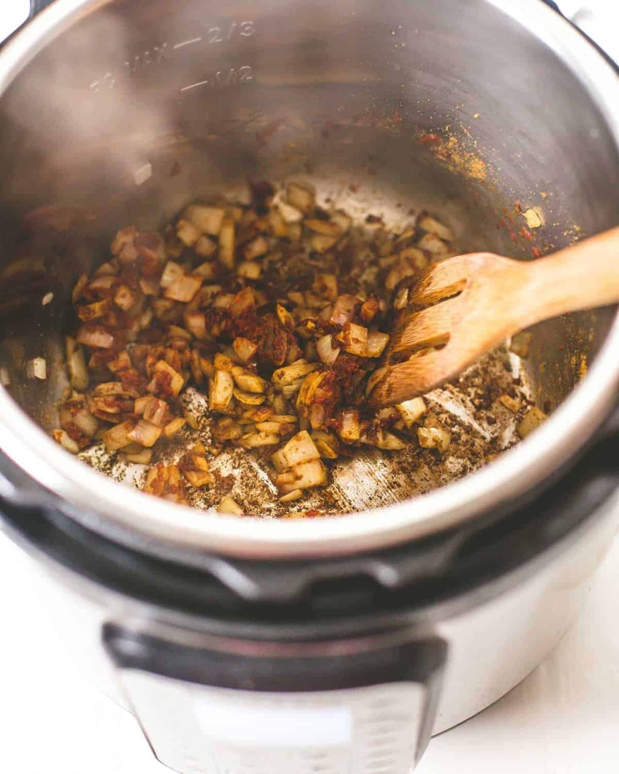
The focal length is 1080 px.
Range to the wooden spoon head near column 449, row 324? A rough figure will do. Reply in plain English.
It's 14 inches away.
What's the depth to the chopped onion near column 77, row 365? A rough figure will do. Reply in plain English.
It's roughly 17 inches from the lens.
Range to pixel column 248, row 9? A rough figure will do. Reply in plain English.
Depth: 15 inches.
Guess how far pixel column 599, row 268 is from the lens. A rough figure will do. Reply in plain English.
Close to 13 inches.
